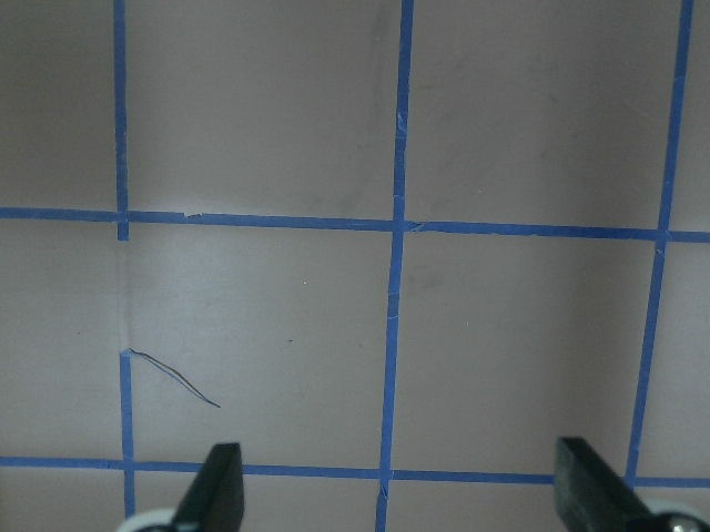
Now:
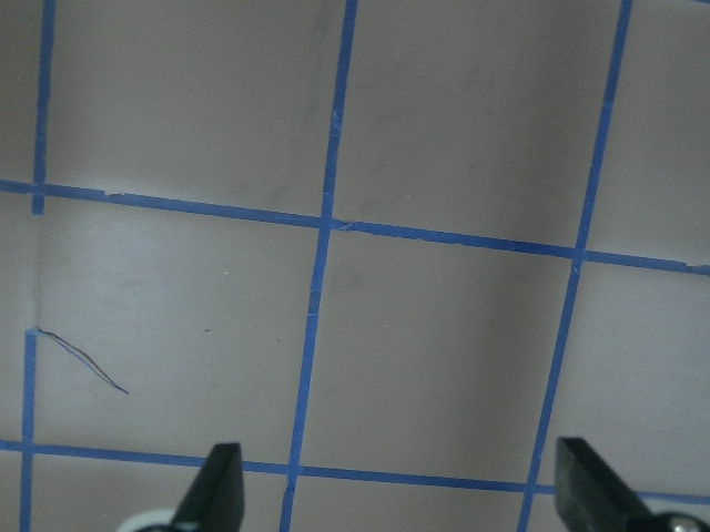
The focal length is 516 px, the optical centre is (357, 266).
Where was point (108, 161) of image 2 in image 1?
[185, 184]
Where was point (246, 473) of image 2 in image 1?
[337, 480]
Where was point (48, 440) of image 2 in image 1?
[147, 457]
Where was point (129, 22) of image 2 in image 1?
[196, 49]
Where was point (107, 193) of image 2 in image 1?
[186, 215]
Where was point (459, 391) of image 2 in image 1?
[547, 385]
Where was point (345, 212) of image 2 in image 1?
[417, 213]
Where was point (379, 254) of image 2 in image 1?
[455, 252]
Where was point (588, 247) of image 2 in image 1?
[672, 228]
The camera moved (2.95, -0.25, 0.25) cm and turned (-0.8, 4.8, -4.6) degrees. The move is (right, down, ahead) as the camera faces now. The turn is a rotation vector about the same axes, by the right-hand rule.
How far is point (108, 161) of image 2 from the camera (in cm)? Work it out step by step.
Same point in image 1: (185, 184)
Lens distortion: small
Without the rotation = (185, 184) rotated by (0.8, -4.8, 4.6) degrees = (143, 158)
Parallax in x = 143 - 108 = 35 px
Pixels from centre = 143 - 357 = -214 px
Depth = (focal length · move right - pixels from centre · move ahead) / parallax = (516 · 2.95 - (-214) · 0.25) / 35 = (1522.2 - (-53.5)) / 35 = 1575.7 / 35 = 45.0 cm
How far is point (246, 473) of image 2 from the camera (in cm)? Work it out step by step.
Same point in image 1: (337, 480)
Lens distortion: small
Without the rotation = (337, 480) rotated by (0.8, -4.8, 4.6) degrees = (277, 469)
Parallax in x = 277 - 246 = 31 px
Pixels from centre = 277 - 357 = -80 px
Depth = (focal length · move right - pixels from centre · move ahead) / parallax = (516 · 2.95 - (-80) · 0.25) / 31 = (1522.2 - (-20)) / 31 = 1542.2 / 31 = 49.7 cm
